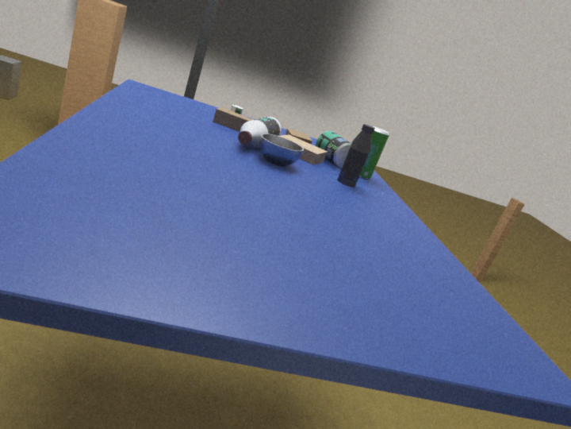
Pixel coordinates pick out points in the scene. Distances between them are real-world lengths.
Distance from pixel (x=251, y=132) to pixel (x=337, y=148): 26.3 centimetres
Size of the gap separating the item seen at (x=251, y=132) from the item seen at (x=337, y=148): 11.8 centimetres
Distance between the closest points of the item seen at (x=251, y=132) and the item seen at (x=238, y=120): 0.7 centimetres
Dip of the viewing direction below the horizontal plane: 20°
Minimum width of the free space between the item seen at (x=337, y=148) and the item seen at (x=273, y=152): 15.2 centimetres
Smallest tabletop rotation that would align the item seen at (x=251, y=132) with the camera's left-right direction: 74°
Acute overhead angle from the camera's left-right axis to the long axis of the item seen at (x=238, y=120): 9°
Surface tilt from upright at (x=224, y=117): 0°
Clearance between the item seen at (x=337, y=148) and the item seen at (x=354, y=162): 9.2 centimetres
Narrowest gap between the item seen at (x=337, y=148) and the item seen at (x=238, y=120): 17.5 centimetres
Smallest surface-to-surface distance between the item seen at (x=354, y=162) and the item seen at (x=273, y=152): 10.8 centimetres
